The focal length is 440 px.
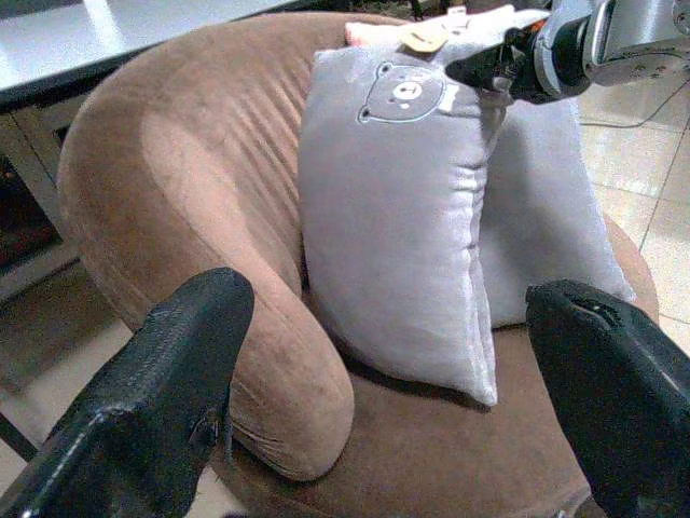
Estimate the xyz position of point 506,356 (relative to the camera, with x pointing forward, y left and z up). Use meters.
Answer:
(0.539, -0.186, -0.119)

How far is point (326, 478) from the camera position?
480 mm

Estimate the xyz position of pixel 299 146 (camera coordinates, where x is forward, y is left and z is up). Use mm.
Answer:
(518, 64, 133)

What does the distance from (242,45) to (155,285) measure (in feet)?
1.391

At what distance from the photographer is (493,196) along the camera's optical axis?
514 mm

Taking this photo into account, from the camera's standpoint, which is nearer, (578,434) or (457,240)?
(578,434)

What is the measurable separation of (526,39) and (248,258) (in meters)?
0.304

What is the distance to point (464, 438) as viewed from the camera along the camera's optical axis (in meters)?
0.487

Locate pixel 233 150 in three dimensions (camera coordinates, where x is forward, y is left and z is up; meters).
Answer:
(0.560, 0.154, 0.138)

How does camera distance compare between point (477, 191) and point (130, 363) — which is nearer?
point (130, 363)

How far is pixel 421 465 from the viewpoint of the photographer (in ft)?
1.563

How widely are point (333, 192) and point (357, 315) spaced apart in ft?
0.459

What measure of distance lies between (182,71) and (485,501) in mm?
605

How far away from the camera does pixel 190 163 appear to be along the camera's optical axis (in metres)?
0.472

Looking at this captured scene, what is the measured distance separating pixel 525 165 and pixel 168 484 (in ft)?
1.694

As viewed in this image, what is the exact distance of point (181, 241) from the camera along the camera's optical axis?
0.375 meters

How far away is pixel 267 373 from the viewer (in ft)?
1.171

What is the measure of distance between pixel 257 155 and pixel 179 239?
0.823ft

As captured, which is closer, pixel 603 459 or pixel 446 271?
pixel 603 459

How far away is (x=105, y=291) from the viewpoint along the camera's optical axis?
0.364 metres

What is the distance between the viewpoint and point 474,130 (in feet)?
1.424
